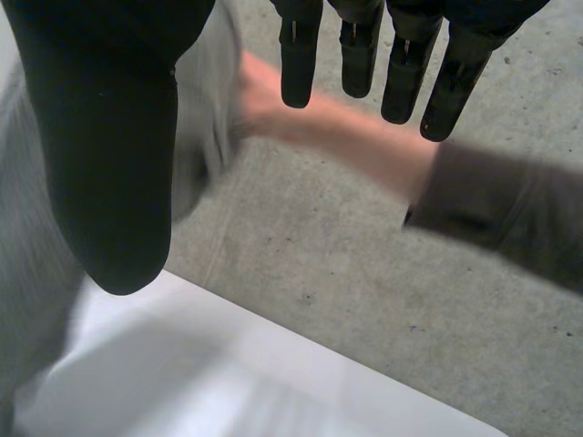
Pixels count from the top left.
Input: Depth of pixel <350, 260> from the viewer in centimetres?
Output: 67.4 centimeters
Input: Depth of pixel <375, 375> from the viewer in centimetres?
Output: 66.3 centimeters
Input: Depth of pixel <496, 116> from the viewer in centimetres?
Output: 59.6 centimeters
Input: Depth of pixel <240, 277> from the viewer in centimetres?
Output: 72.7 centimeters
Input: Depth of pixel <533, 367> from the viewer in centimetres?
Output: 61.8 centimeters
Input: Depth of pixel <269, 345> from the viewer in centimetres?
Output: 62.9 centimeters
Input: what is distance of pixel <542, 106> to the camera
Answer in centimetres.
Output: 57.9 centimeters
Input: Distance between pixel <269, 345> and pixel <375, 375> please
Answer in centimetres.
Output: 21.0 centimeters
